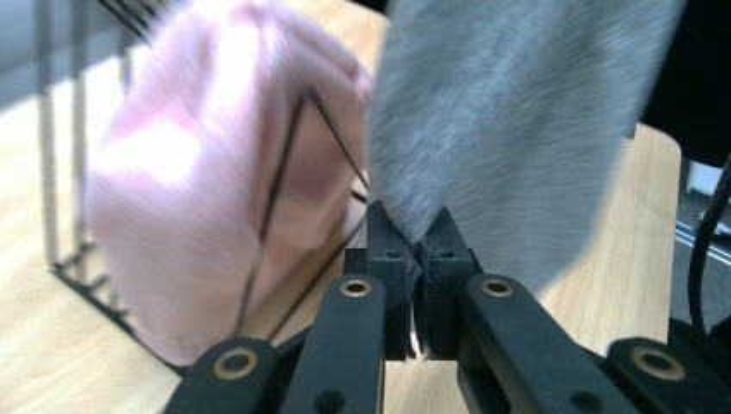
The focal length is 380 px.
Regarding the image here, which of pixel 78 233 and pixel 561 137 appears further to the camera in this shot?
pixel 78 233

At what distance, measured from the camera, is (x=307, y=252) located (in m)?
0.295

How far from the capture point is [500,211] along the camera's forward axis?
0.502ft

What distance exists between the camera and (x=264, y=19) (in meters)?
0.122

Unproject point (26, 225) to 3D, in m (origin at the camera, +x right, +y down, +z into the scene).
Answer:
(-0.260, 0.014, 0.285)

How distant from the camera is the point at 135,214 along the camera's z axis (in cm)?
13.1

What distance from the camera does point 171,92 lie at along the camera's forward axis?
5.23 inches

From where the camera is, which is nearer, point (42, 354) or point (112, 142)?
point (112, 142)

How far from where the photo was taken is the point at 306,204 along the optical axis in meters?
0.196

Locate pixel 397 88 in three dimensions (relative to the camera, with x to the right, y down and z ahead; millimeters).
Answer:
(7, -27, 86)

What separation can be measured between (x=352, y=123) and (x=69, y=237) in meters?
0.247

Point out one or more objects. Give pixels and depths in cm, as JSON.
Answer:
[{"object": "pink ribbed cloth", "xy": [216, 188], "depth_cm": 12.8}]

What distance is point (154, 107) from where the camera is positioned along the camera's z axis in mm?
136

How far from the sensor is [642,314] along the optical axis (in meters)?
0.303

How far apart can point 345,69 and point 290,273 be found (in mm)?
171

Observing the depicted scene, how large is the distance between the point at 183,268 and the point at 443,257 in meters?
0.106

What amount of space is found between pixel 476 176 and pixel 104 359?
0.256m

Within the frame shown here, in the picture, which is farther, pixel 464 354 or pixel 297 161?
pixel 297 161
